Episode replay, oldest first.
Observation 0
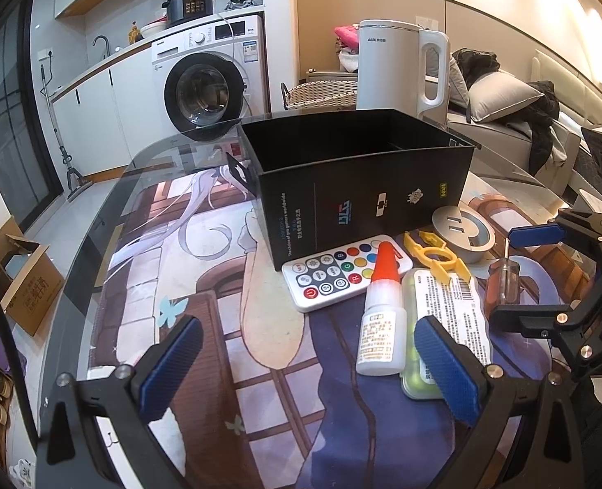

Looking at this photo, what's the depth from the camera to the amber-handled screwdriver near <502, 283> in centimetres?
12.1 cm

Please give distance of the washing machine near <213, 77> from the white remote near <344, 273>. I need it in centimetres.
133.0 cm

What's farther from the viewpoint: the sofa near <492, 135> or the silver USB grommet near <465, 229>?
The sofa

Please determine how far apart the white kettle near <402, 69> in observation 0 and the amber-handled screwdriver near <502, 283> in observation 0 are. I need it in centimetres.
42.9 cm

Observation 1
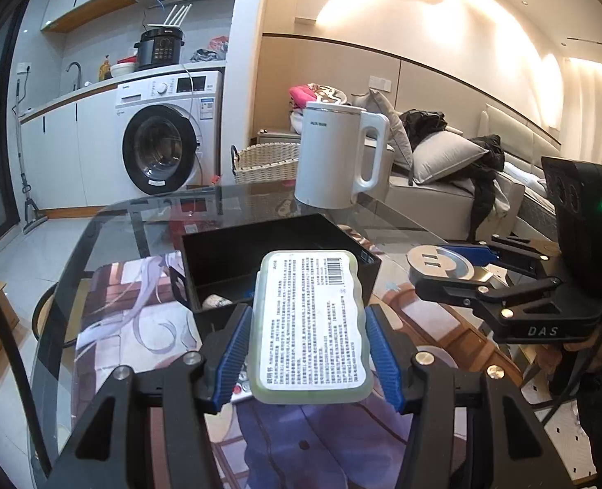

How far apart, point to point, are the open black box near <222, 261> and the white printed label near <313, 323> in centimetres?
20.1 cm

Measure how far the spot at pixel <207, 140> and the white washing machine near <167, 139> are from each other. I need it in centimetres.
28.6 cm

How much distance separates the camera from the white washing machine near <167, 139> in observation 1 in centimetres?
118.0 cm

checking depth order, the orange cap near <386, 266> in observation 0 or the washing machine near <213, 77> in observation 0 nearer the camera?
The orange cap

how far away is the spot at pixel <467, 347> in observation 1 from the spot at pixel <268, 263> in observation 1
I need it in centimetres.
25.2 cm

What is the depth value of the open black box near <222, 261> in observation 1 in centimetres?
28.4 cm

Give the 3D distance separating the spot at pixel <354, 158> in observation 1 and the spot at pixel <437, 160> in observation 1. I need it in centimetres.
97.8 cm

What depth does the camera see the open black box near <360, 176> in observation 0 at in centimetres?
14.7 cm

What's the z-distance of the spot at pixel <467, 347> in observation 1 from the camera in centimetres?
22.5 cm

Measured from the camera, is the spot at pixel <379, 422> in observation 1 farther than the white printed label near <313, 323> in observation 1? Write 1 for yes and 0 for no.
1

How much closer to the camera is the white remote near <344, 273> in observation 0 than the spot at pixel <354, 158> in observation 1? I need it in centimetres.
33.6 cm

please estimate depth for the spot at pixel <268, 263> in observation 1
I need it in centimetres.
13.2 cm

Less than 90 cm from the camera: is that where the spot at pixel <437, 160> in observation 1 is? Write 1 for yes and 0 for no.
0

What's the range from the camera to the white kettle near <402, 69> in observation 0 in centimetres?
36.0 cm

